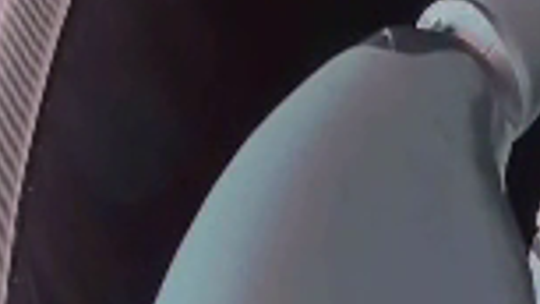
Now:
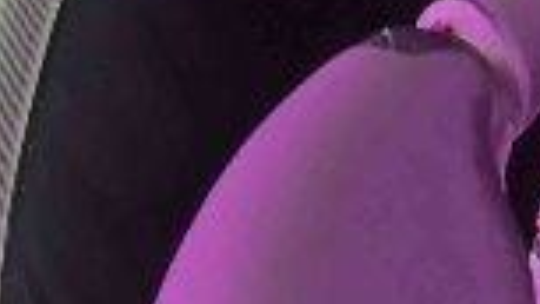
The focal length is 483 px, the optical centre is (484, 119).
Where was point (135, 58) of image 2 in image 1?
[142, 61]
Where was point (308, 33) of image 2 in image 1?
[314, 37]
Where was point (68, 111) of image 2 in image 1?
[75, 113]
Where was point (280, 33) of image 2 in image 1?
[286, 37]
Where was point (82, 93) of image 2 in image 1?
[89, 95]
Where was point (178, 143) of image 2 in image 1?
[183, 146]
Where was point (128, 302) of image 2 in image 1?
out of view
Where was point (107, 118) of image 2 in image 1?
[113, 120]
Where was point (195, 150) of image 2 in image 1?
[201, 153]
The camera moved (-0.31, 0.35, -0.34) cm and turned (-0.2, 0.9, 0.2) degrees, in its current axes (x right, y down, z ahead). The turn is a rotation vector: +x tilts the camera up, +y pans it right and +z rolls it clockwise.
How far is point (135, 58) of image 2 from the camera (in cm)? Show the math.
Same point in image 1: (142, 61)
Lens distortion: too large to triangulate
Estimated depth ≈ 85.8 cm
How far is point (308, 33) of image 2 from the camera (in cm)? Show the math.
Same point in image 1: (314, 37)
Lens distortion: too large to triangulate
Estimated depth ≈ 71.6 cm
